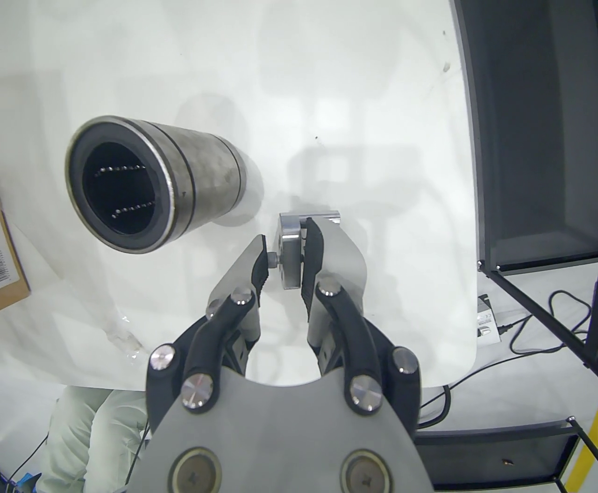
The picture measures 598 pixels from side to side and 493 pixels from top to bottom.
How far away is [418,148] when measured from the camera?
115 millimetres

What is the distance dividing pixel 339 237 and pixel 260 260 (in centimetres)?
3.9

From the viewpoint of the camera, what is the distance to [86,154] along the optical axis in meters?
0.08

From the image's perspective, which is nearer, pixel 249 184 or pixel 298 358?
pixel 249 184

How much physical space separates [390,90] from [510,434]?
136.4 centimetres

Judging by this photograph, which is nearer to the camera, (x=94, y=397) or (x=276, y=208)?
(x=276, y=208)

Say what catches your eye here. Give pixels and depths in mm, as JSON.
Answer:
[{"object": "table", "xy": [354, 93], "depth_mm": 112}, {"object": "metal tube", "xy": [153, 181], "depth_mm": 76}, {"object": "small metal block", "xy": [291, 254], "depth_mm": 121}]

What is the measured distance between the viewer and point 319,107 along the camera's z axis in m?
0.12

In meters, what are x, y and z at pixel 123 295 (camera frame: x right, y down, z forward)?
(-0.153, 0.052, 0.194)

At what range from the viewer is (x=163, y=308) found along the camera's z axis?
0.622 ft

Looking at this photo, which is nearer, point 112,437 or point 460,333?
point 460,333

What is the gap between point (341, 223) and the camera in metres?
0.14

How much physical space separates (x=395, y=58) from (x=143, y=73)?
14.5cm

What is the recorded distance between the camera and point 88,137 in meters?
0.07

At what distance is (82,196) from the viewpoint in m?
0.08

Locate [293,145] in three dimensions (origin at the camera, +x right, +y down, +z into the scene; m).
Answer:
(0.000, -0.053, 0.126)

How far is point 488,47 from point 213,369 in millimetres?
799

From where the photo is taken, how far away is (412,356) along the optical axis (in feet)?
0.23
